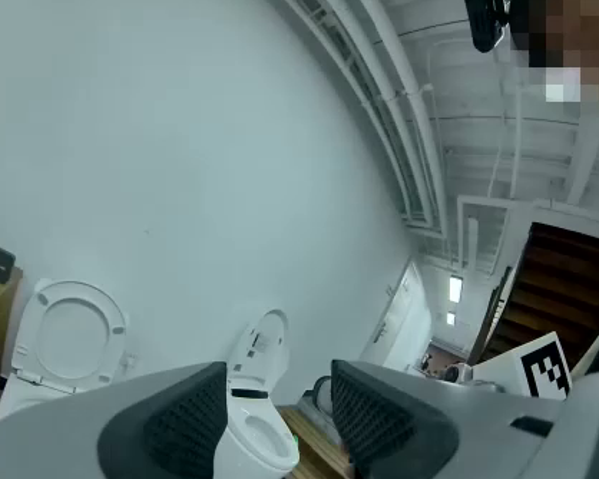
Find the real distance, not the image one, between the point at (371, 211) and the point at (291, 387).
A: 1.24 m
B: 0.85 m
C: 1.81 m
Answer: C
Work out how far the point at (291, 387) is from the camera's viewpoint.
A: 0.47 m
B: 0.90 m
C: 1.73 m
D: 0.24 m
Answer: C
Need the closer of the point at (272, 227) and the point at (112, 181) to the camera.
A: the point at (272, 227)
B: the point at (112, 181)
Answer: B
How far does the camera sit from the point at (371, 114)?
A: 1.52 m
B: 1.05 m
Answer: A
Going by depth from the camera, is the point at (280, 350) the nearer one relative to the point at (411, 317)?
A: Yes
B: No
Answer: A
What distance separates the point at (371, 211) from the camera?
A: 9.34 m
B: 2.03 m
C: 4.35 m
D: 0.95 m
Answer: B
how far between the point at (280, 350) and the point at (272, 227)
A: 0.83 m
B: 0.34 m
C: 0.53 m
Answer: A
